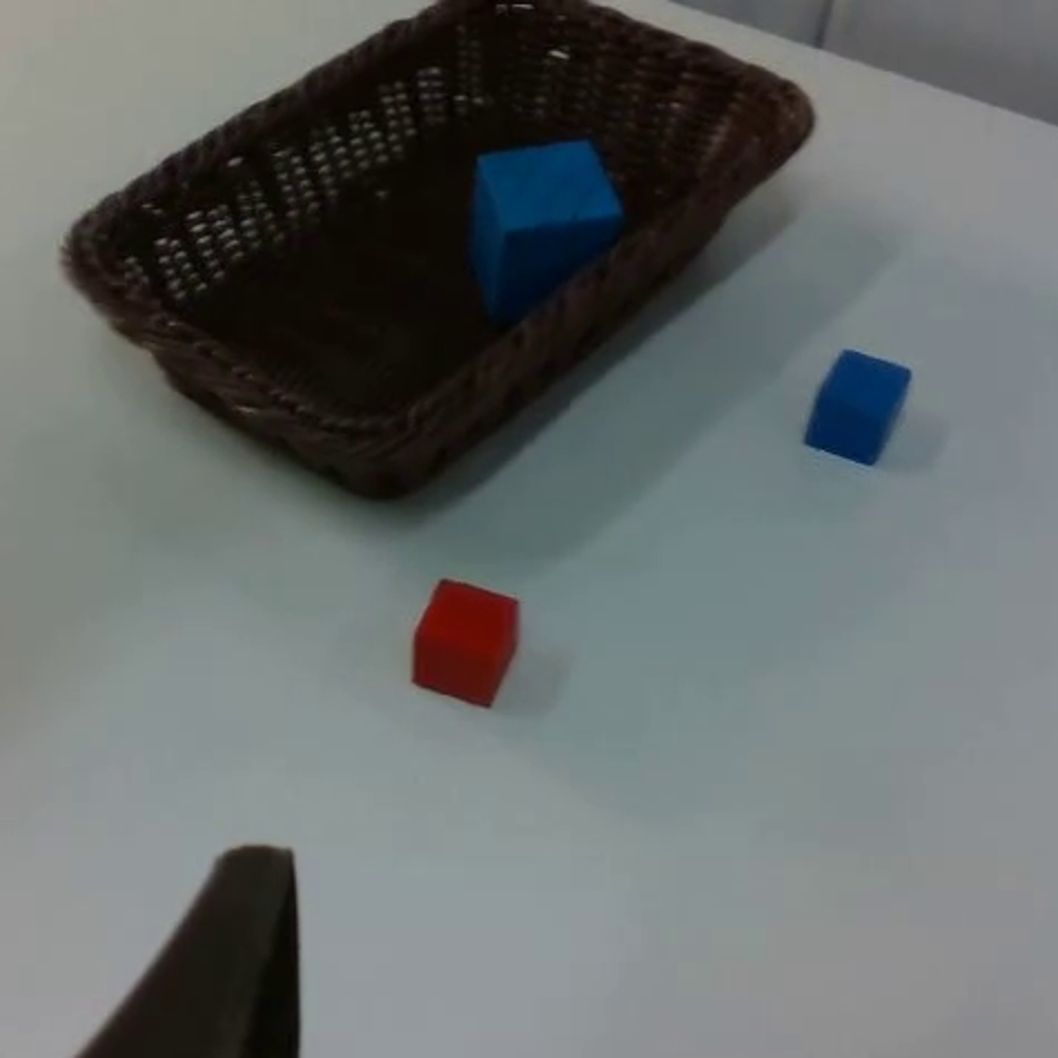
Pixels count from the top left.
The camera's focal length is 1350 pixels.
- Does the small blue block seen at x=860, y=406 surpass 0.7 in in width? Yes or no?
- yes
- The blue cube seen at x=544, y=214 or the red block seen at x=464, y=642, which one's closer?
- the red block
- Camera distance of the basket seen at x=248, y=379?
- roughly 499 mm
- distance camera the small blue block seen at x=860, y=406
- roughly 523 mm
